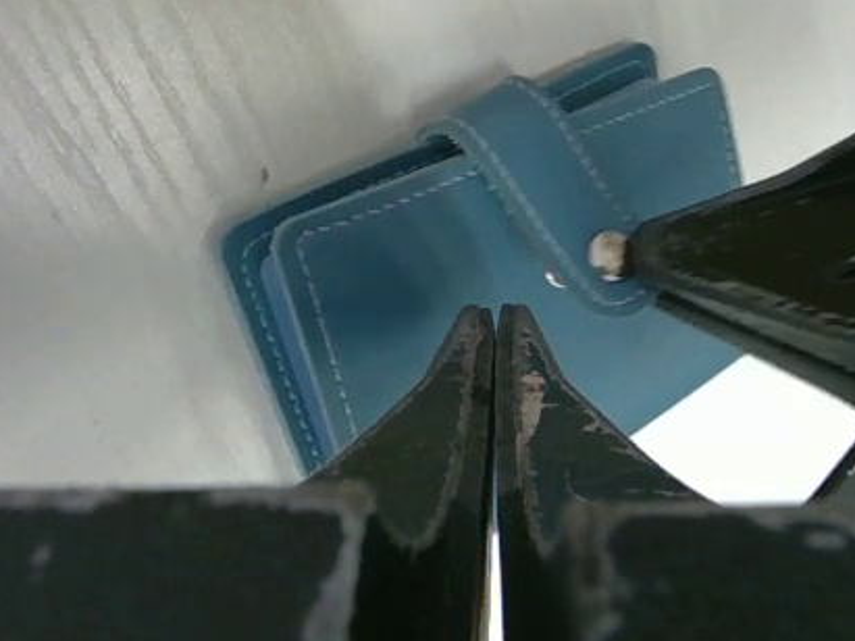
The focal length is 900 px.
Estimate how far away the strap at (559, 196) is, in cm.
16.6
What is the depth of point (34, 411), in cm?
13.4
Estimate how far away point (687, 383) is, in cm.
19.9
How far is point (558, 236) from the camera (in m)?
0.159
